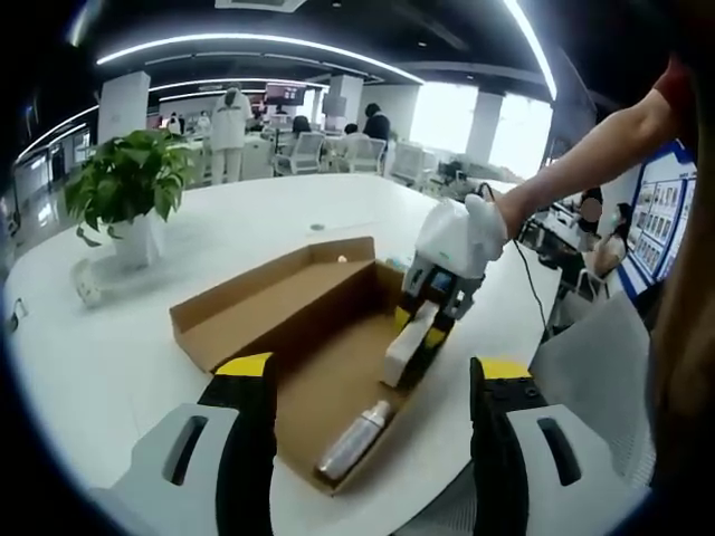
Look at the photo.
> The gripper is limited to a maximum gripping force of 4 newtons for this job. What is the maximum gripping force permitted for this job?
4 newtons
> delta depth the spot at pixel <389, 169> vs the open shoe box at pixel <320, 335>?
341.2 cm
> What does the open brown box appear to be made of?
Brown cardboard
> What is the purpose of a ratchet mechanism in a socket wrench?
It allows the wrench to turn a fastener in one direction while swinging back freely in the other.
> How far apart, point to point, are the spot at pixel <292, 405> and the spot at pixel <403, 434>?
13.8 cm
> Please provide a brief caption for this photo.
Hand-held gripper placing an item in a box
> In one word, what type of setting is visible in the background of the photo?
Office
